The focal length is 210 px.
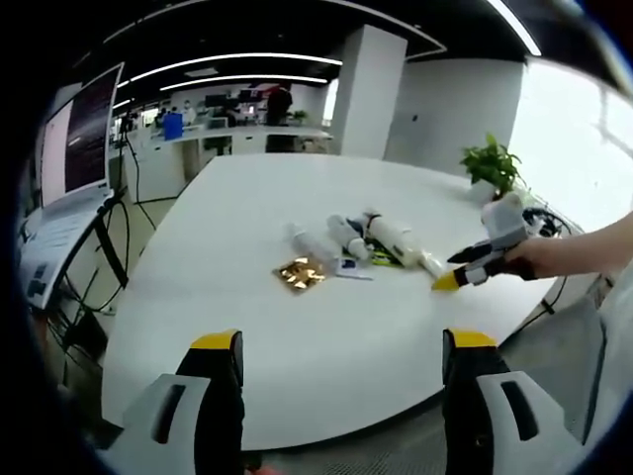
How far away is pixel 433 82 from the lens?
2281 millimetres

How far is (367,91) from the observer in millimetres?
2251

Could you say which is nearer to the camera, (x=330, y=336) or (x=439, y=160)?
(x=330, y=336)

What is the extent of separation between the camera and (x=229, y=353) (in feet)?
0.251

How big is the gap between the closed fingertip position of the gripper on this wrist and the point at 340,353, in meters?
0.124

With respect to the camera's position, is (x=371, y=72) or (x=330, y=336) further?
(x=371, y=72)

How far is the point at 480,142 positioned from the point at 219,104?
527.2 centimetres

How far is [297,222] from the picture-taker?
1.481ft

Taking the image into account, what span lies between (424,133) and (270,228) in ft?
10.551

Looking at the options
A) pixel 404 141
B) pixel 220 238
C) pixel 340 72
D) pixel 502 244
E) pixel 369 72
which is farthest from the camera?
pixel 404 141

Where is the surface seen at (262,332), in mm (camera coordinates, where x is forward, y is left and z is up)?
(226, 91, -108)

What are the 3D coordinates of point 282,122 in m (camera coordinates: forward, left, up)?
(3.178, 0.978, 2.158)

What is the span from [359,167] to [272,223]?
0.685 meters

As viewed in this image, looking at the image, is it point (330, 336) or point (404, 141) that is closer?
point (330, 336)

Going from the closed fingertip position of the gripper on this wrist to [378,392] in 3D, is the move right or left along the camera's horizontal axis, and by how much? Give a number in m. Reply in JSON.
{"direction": "right", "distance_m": 0.047}

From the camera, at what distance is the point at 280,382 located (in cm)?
17.9

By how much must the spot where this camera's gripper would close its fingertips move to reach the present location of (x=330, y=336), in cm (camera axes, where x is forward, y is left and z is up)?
(11.5, 0.6, -6.3)

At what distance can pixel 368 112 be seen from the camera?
8.087 ft

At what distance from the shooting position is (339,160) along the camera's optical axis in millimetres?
1058

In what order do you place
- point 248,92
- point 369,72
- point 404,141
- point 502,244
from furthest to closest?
1. point 248,92
2. point 404,141
3. point 369,72
4. point 502,244

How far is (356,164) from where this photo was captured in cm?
103.5

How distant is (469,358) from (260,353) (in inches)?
8.26

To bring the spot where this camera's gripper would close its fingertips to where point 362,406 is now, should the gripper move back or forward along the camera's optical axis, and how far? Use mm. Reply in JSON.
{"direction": "forward", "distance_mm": 44}

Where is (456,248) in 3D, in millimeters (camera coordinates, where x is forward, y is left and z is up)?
(464, -297, -12)

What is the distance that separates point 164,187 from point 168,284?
2602mm

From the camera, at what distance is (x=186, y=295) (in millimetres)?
240

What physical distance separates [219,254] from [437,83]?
3575mm
